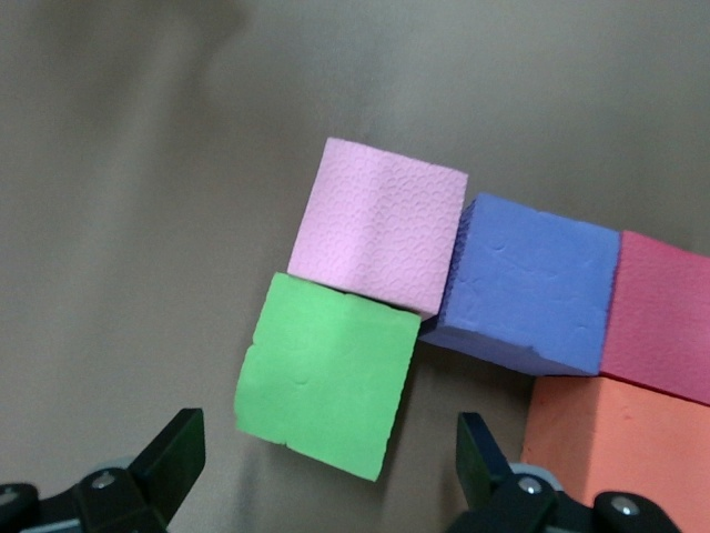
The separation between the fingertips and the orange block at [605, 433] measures 10.1 centimetres.
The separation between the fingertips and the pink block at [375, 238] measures 7.7 centimetres.
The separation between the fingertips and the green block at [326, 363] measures 2.9 centimetres.
